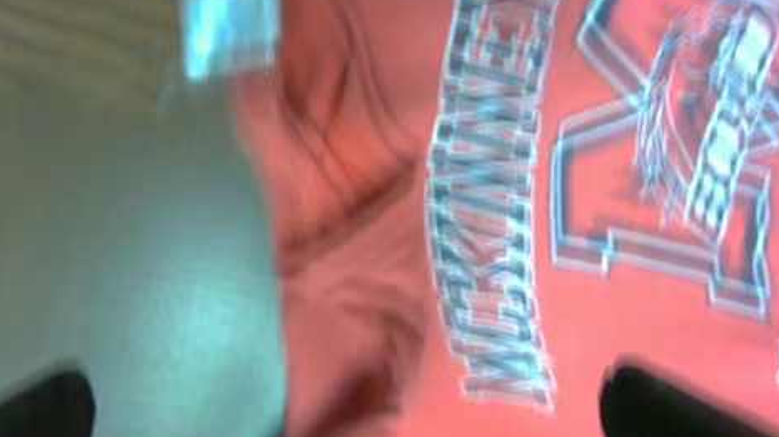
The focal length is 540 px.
In camera coordinates, the red cloth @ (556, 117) has a depth of 0.23 metres.
The lateral and vertical move bringing the gripper in line with the red cloth is 0.09 metres to the right and 0.00 metres up.
